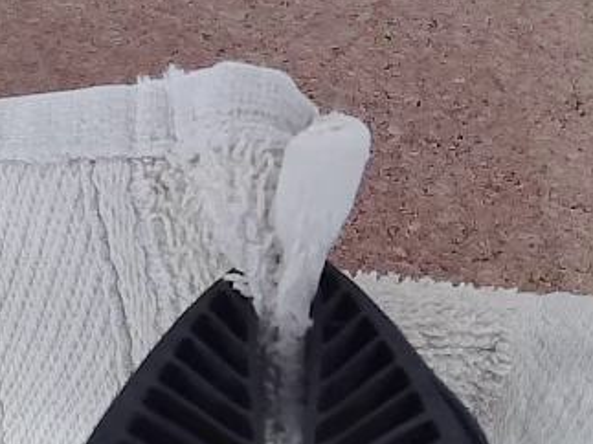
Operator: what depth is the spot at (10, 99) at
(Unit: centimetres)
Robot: It's about 16.9 cm away.
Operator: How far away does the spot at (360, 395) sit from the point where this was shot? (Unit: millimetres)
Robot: Close to 122 mm.
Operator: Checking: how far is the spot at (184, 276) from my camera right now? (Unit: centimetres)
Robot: 16.2 cm, roughly.
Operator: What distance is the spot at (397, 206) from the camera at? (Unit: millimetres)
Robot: I'd say 176 mm.
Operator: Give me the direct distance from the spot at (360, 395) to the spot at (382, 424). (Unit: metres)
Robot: roughly 0.005 m
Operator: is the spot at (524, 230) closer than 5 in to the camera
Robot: No.
